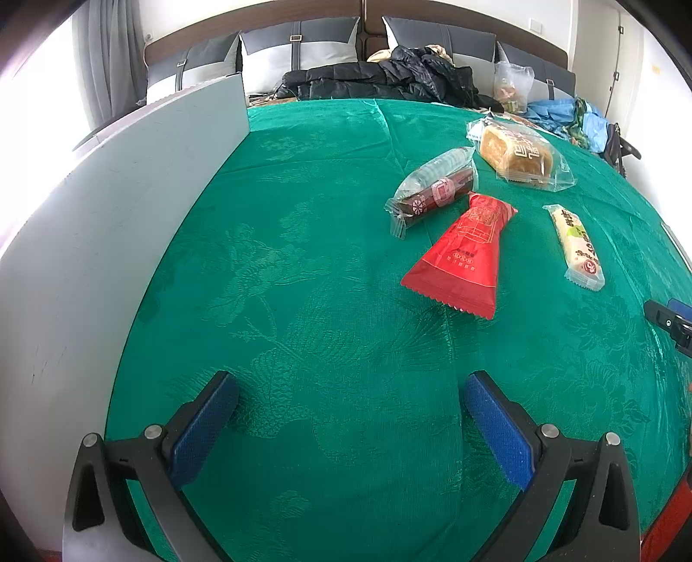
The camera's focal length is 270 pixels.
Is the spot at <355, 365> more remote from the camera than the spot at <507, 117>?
No

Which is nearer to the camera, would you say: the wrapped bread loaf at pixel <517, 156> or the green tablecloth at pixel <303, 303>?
green tablecloth

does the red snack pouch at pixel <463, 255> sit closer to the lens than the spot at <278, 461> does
No

